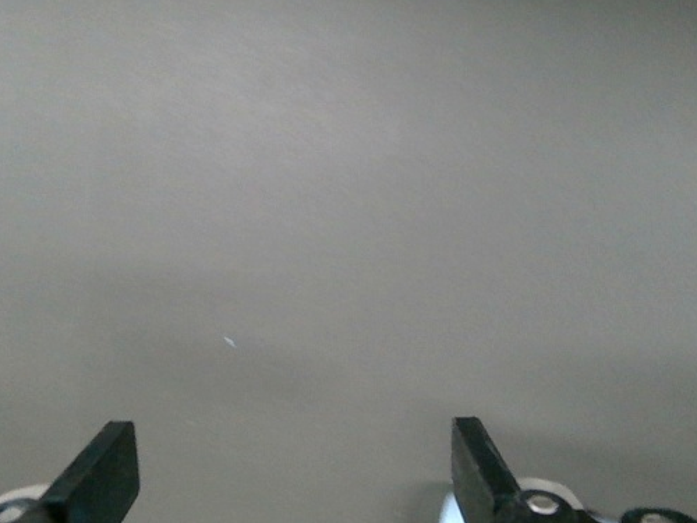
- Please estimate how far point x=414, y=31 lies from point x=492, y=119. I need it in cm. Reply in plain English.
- Estimated: 8.0 cm.
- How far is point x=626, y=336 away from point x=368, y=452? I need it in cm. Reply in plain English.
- roughly 19.3 cm
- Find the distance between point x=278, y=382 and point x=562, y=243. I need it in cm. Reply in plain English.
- I'd say 22.6 cm.
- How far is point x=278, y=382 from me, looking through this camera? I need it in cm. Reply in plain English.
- 41.2 cm.
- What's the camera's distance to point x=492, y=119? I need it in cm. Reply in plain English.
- I'd say 35.8 cm.
